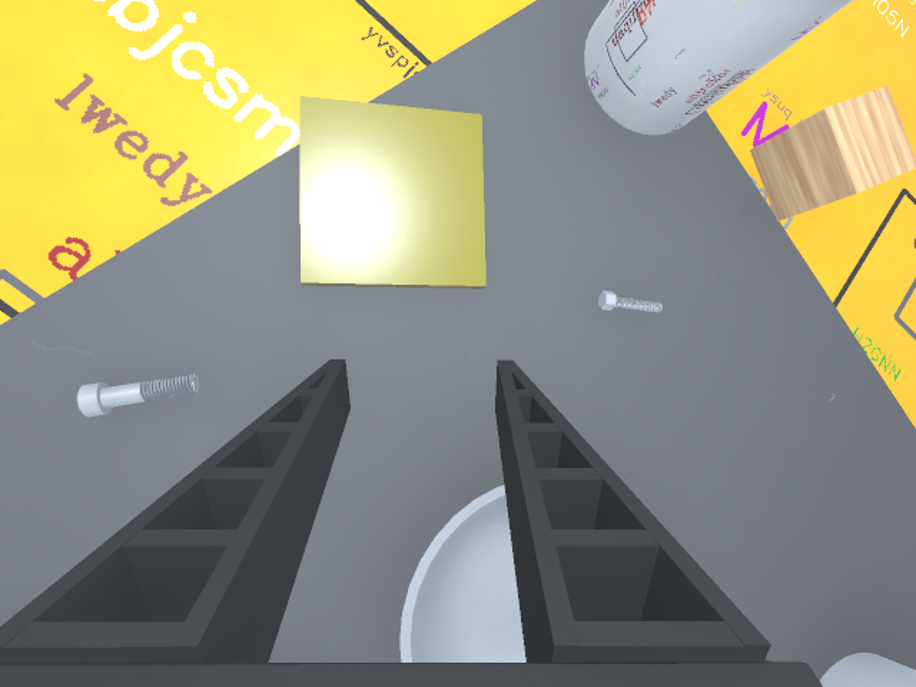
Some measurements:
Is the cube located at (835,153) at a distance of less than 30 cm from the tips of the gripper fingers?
yep
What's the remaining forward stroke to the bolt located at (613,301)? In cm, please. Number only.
3.4
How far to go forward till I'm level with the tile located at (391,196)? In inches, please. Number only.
1.4
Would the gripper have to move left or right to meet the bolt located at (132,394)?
left
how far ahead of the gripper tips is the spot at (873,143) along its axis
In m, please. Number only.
0.057
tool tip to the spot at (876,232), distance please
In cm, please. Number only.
21.8
